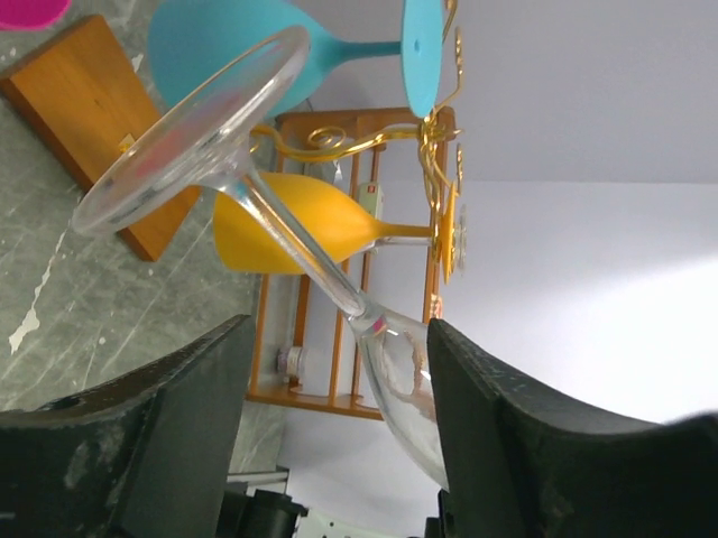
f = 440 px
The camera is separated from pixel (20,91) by 13 inches.
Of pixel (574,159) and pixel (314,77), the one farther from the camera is pixel (574,159).
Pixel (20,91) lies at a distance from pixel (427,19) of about 12 inches.
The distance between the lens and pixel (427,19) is 10 inches.
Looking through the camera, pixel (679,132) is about 32 inches away.
